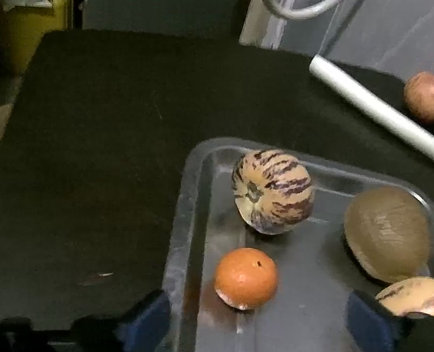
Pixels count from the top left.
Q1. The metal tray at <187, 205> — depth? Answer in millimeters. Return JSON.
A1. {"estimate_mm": 232}

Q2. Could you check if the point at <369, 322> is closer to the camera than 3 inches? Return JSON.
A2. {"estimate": false}

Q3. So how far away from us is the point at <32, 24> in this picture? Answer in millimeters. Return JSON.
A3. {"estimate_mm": 1338}

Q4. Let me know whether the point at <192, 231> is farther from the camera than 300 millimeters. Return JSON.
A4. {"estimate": false}

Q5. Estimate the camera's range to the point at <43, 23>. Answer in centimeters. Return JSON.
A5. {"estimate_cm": 134.9}

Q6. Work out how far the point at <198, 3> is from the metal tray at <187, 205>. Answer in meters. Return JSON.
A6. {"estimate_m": 0.923}

